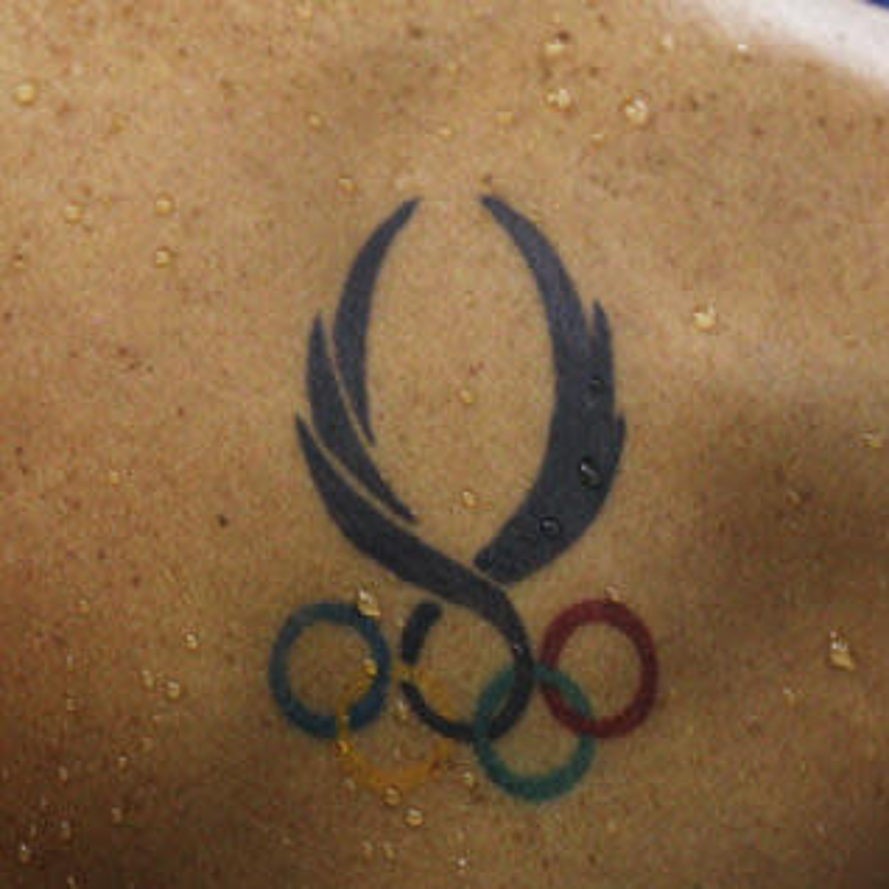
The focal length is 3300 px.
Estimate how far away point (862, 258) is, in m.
0.608
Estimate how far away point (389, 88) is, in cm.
60.2
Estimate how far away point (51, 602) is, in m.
0.589
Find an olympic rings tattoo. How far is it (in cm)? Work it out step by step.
Pixel: (493, 566)
Endpoints: (482, 202), (510, 795)
Apparent size = sqrt((510 - 482)^2 + (795 - 202)^2) = 594 px
Physical size ≈ 10.6 cm
Distance from the camera = focal length * physical size / apparent size = 3300 * 10.6 / 594 = 58.9 cm
